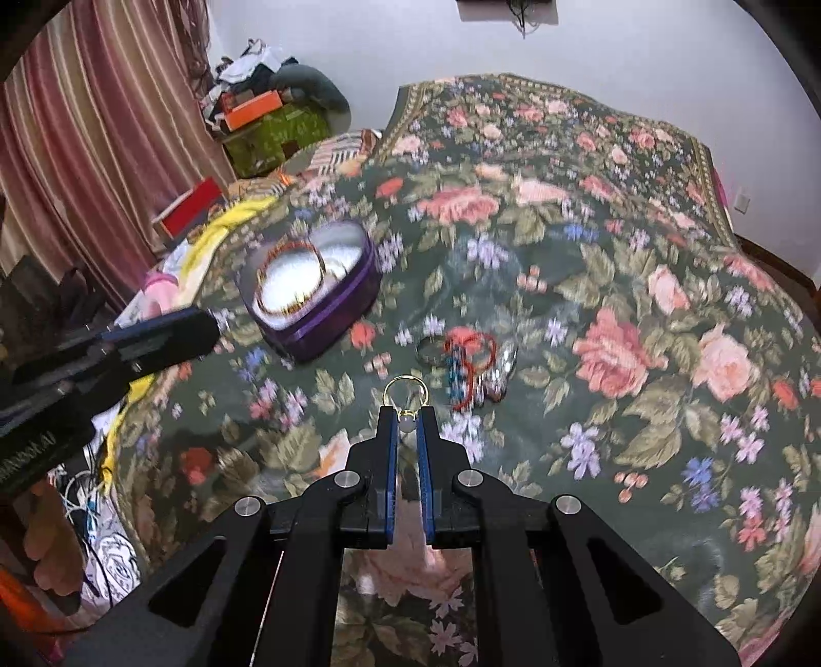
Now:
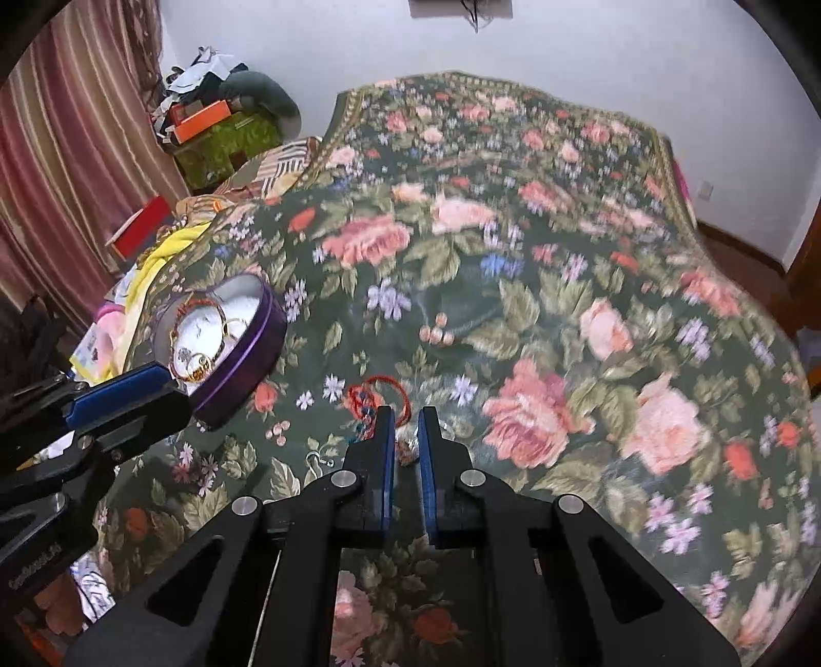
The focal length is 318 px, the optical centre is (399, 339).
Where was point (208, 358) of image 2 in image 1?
[305, 295]
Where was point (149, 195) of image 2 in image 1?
[196, 179]
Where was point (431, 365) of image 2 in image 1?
[526, 309]
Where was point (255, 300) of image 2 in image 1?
[355, 247]
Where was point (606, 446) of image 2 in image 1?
[680, 377]
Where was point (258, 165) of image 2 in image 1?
[312, 154]
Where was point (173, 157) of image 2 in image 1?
[222, 144]
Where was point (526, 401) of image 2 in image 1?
[608, 344]
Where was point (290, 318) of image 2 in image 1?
[385, 268]
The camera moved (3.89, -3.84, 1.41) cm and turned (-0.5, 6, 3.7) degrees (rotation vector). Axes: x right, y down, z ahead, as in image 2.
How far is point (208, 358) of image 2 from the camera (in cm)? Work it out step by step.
Same point in image 1: (305, 295)
Lens distortion: too large to triangulate
Estimated depth ≈ 17.6 cm
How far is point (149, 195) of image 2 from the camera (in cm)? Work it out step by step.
Same point in image 1: (196, 179)
Lens distortion: too large to triangulate
Estimated depth ≈ 118.7 cm
